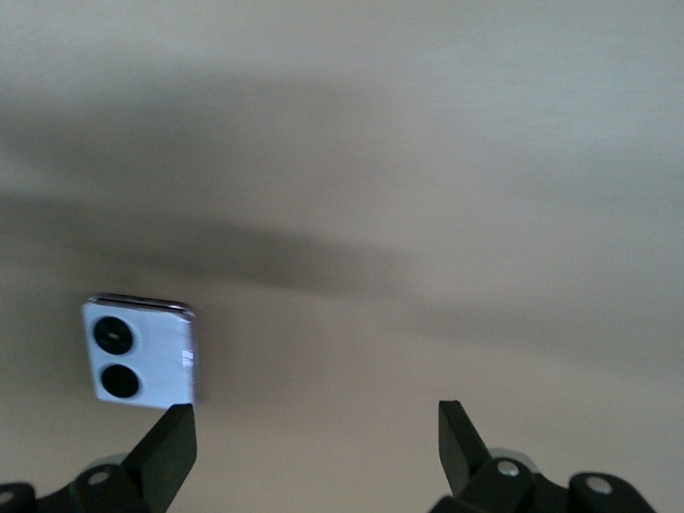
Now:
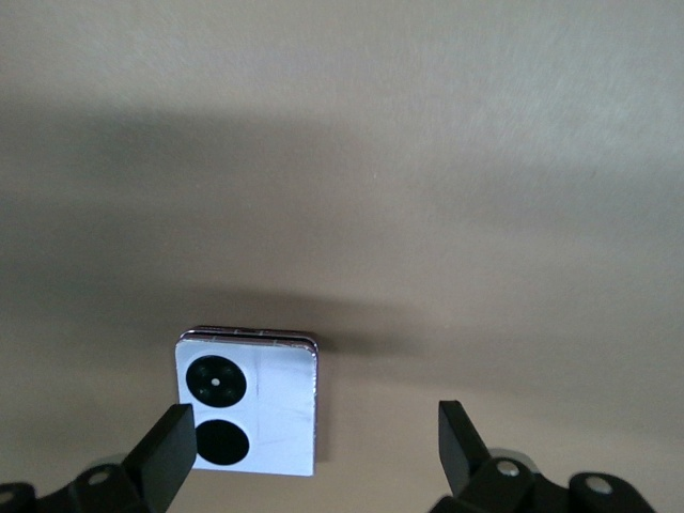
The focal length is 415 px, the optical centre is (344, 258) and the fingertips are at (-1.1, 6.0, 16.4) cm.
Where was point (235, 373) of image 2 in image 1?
[128, 330]
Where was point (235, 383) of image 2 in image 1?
[128, 337]
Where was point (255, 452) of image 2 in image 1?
[145, 389]
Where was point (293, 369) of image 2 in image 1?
[171, 330]
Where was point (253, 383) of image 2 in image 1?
[143, 338]
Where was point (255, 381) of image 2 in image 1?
[144, 337]
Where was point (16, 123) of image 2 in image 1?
out of view
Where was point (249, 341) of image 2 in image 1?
[139, 307]
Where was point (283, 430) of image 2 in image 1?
[164, 374]
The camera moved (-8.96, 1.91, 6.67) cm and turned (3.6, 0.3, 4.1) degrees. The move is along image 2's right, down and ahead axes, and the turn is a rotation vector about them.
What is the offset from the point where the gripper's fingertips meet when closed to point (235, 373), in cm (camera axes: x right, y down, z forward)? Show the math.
Same point in image 1: (128, 330)
Lens distortion: small
Without the rotation = (128, 330) rotated by (-3.6, -0.3, -4.1) degrees = (129, 373)
Parallax in x = 129 - 235 = -106 px
Pixels from centre = 129 - 344 = -215 px
Depth = (focal length * move right - pixels from centre * move ahead) / parallax = (415 * (-8.96) - (-215) * 6.67) / (-106) = (-3718.4 - (-1434.05)) / (-106) = -2284.35 / (-106) = 21.6 cm
Right of the camera = (x - centre x) * depth / focal length = (235 - 344) * 21.6 / 415 = -5.7 cm
Down from the camera = (y - centre y) * depth / focal length = (373 - 258) * 21.6 / 415 = 6.0 cm
From the fingertips = (right, down, depth) - fingertips = (-5.7, 6.0, 21.6) - (-1.1, 6.0, 16.4) = (-4.6, 0.0, 5.2) cm
Is that point where the fingertips would close? no
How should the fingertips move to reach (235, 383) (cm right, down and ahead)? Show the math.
Same point in image 1: (128, 337)
Lens distortion: small
Without the rotation = (128, 337) rotated by (-3.6, -0.3, -4.1) degrees = (129, 380)
Parallax in x = 129 - 235 = -106 px
Pixels from centre = 129 - 344 = -215 px
Depth = (focal length * move right - pixels from centre * move ahead) / parallax = (415 * (-8.96) - (-215) * 6.67) / (-106) = (-3718.4 - (-1434.05)) / (-106) = -2284.35 / (-106) = 21.6 cm
Right of the camera = (x - centre x) * depth / focal length = (235 - 344) * 21.6 / 415 = -5.7 cm
Down from the camera = (y - centre y) * depth / focal length = (383 - 258) * 21.6 / 415 = 6.5 cm
From the fingertips = (right, down, depth) - fingertips = (-5.7, 6.5, 21.6) - (-1.1, 6.0, 16.4) = (-4.6, 0.5, 5.2) cm
Is that point where the fingertips would close? no
